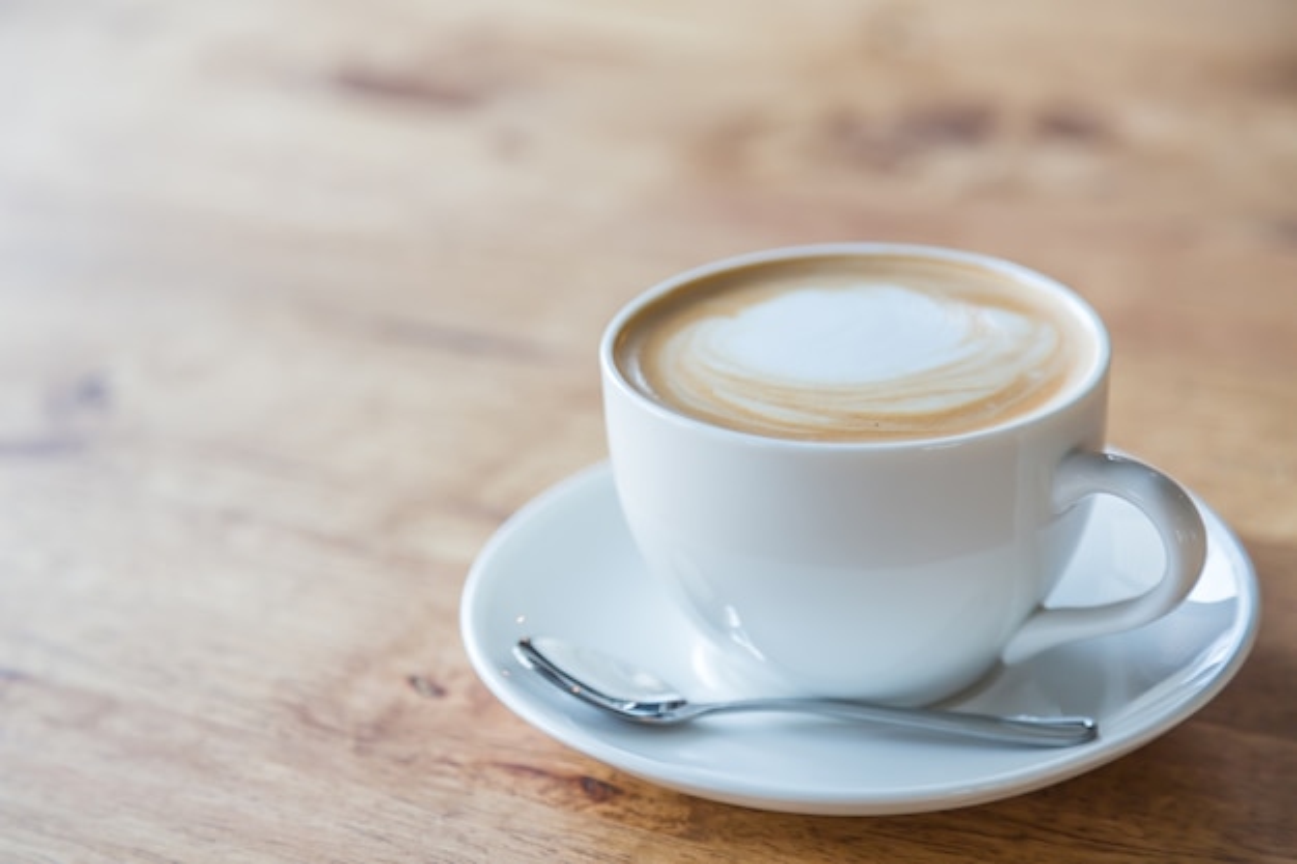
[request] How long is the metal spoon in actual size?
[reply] 110 mm
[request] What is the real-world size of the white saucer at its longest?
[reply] 143 mm
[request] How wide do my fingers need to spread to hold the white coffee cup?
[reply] 83 mm
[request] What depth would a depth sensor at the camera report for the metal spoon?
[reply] 453 mm
